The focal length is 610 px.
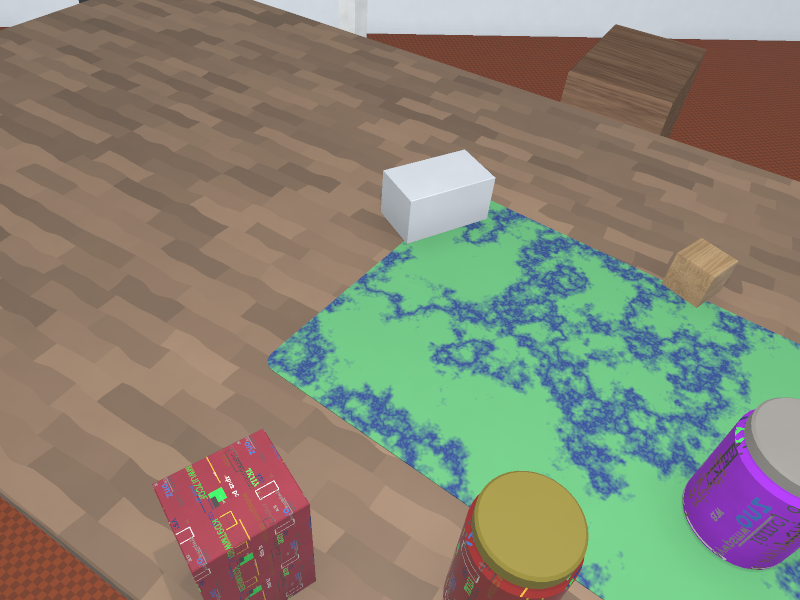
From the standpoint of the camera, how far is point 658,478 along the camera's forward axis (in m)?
0.554

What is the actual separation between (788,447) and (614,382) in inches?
7.88

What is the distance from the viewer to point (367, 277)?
0.710 meters

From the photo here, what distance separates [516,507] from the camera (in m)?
0.375

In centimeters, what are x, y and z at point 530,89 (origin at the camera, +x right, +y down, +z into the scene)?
(58.5, -94.4, 275.2)

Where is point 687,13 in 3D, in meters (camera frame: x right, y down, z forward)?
(1.490, -1.485, 3.181)

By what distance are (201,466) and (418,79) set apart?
0.848 meters

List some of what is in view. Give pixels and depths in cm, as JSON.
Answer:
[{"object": "jar", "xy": [519, 542], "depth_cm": 36.0}, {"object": "block", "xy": [699, 272], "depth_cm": 69.0}]

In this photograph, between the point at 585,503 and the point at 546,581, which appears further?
the point at 585,503

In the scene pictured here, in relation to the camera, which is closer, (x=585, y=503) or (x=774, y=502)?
(x=774, y=502)

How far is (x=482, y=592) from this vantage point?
379 mm

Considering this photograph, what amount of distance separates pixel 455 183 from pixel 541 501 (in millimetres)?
448

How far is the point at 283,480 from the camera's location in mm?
389

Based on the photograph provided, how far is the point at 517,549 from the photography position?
357 millimetres

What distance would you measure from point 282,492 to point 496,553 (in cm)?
13.5

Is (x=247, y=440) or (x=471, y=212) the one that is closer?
(x=247, y=440)

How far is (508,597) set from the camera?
0.364 m

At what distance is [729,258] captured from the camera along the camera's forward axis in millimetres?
702
